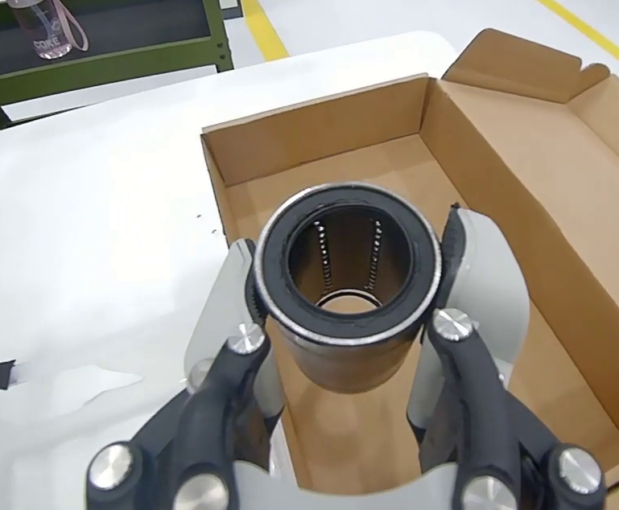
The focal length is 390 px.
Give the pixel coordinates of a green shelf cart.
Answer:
[20,32]

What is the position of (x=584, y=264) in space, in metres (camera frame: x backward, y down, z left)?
(-0.221, 0.006, -0.173)

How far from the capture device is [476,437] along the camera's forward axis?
6.5 centimetres

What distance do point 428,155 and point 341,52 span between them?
0.649ft

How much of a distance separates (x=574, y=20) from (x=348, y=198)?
6.691ft

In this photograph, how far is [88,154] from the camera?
41.2cm

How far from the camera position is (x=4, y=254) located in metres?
0.358

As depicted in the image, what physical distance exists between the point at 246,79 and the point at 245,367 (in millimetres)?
435

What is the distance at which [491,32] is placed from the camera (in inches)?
11.85

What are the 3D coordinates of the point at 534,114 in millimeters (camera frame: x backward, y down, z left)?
(-342, -138, -218)

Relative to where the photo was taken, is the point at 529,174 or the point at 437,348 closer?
the point at 437,348

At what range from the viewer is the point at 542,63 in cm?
33.9

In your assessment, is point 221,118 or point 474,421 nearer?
point 474,421

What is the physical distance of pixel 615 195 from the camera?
0.975ft

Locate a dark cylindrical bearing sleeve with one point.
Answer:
[348, 291]

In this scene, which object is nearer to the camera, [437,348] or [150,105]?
[437,348]

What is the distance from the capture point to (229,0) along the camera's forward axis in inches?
64.86

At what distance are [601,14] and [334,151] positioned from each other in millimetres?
1978

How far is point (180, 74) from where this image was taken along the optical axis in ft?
4.162
